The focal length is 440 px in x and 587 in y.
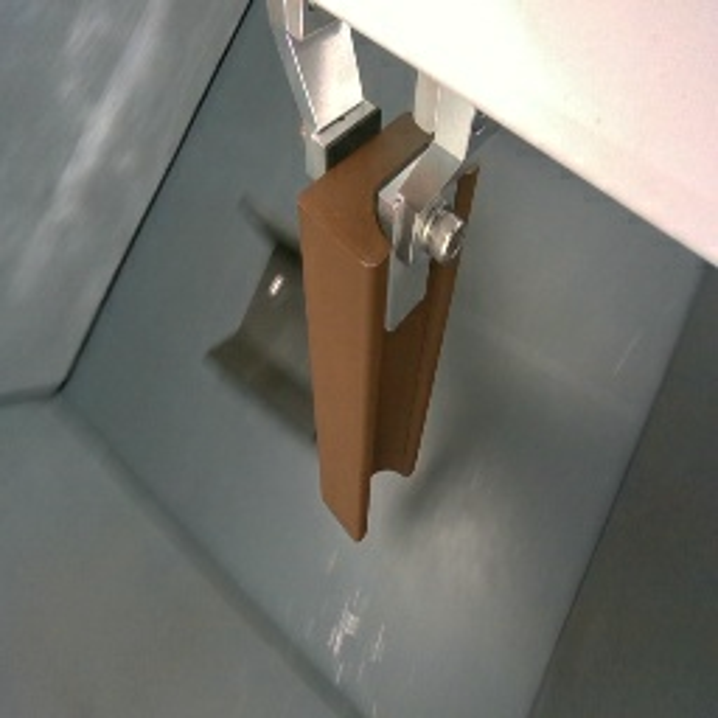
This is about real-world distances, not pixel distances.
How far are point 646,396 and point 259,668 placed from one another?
32.6 cm

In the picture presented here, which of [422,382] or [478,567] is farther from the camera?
[478,567]

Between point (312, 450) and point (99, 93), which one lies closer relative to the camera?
point (312, 450)

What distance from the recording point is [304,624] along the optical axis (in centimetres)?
35.5

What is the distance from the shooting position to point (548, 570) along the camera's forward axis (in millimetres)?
311

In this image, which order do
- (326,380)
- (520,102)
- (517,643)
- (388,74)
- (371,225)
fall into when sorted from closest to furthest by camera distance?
1. (520,102)
2. (371,225)
3. (326,380)
4. (517,643)
5. (388,74)

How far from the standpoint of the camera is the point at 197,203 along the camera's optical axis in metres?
0.471

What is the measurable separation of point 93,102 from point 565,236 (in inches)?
18.63

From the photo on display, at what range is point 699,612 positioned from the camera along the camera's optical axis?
0.774ft

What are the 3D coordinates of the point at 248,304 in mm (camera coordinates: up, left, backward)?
(40, 100, -428)

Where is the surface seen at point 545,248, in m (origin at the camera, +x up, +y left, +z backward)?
(0.067, -0.158, -0.354)

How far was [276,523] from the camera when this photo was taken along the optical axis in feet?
1.240

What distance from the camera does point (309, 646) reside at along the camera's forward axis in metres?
0.350

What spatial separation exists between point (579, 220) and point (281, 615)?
0.343m

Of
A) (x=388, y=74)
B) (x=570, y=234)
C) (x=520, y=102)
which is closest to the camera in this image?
(x=520, y=102)

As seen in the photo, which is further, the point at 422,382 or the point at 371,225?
the point at 422,382

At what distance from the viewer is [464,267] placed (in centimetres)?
37.1

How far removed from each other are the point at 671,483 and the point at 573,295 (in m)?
0.121

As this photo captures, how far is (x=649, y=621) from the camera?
0.254 meters

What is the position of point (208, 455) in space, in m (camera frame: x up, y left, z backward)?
(-0.068, 0.133, -0.410)

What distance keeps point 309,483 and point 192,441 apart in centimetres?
12.6

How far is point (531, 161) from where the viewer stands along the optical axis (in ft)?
1.218

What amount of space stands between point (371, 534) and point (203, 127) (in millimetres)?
378
